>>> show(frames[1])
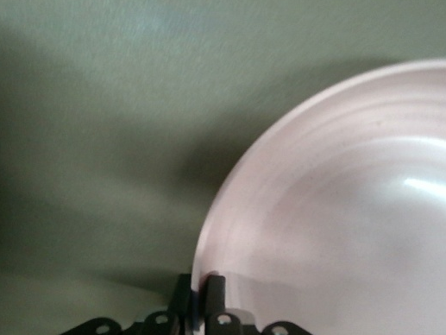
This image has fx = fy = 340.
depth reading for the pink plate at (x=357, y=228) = 16 cm
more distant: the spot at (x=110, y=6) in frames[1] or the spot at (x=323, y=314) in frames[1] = The spot at (x=323, y=314) in frames[1]
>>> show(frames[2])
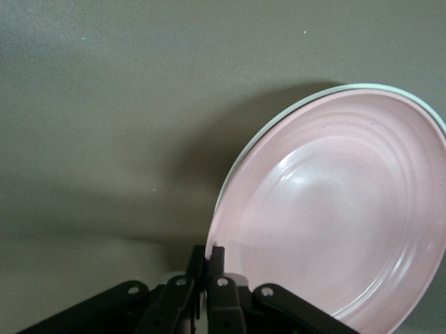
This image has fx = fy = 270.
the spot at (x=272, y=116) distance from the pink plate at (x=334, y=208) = 8 cm
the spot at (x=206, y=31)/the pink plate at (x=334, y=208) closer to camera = The spot at (x=206, y=31)
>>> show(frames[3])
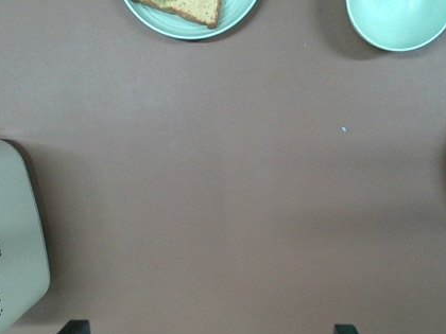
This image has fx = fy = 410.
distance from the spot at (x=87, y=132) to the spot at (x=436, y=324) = 59 cm
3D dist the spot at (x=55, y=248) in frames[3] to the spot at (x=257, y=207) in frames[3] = 31 cm
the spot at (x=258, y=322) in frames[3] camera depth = 61 cm
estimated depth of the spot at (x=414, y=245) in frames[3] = 58 cm
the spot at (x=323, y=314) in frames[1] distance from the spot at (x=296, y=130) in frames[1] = 10 cm
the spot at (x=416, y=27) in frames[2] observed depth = 19 cm
